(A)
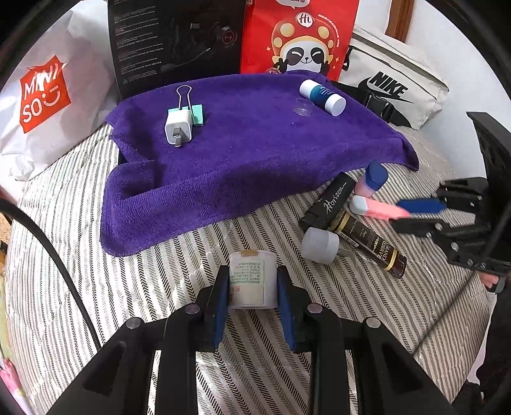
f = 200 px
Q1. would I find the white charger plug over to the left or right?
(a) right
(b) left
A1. b

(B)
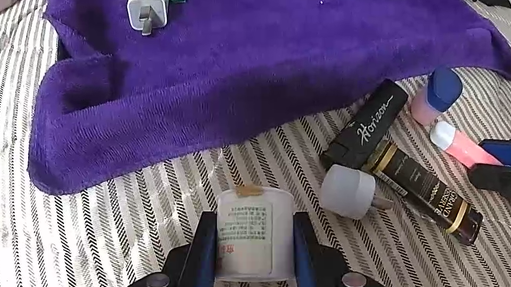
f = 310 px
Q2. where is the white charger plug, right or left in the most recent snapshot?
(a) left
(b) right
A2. a

